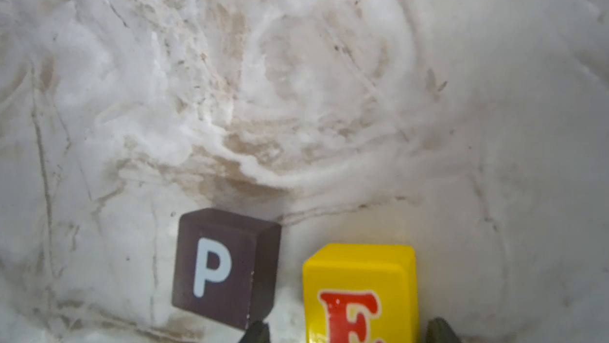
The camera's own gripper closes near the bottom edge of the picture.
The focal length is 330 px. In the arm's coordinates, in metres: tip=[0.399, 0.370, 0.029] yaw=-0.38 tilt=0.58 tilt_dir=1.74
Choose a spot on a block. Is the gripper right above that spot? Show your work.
Block: pixel (227, 243)
Spot straight below the gripper: (351, 339)
Gap right in the image ≈ -0.039 m
Gap up in the image ≈ 0.024 m
Image right, in the arm's axes = (cos(yaw), sin(yaw)) = (cos(-0.38), sin(-0.38)) = (0.929, -0.371)
Image up, in the arm's axes = (-sin(yaw), cos(yaw)) = (0.371, 0.929)
Move = gap right × image right + gap up × image up = -0.039 × (0.929, -0.371) + 0.024 × (0.371, 0.929) = (-0.027, 0.037) m
New position = tip + move = (0.399, 0.370) + (-0.027, 0.037) = (0.372, 0.407) m
Distance to move = √((-0.027)² + 0.037²) = 0.046 m
Lined up (within 0.02 m)? 0.046 ≥ 0.02, so no
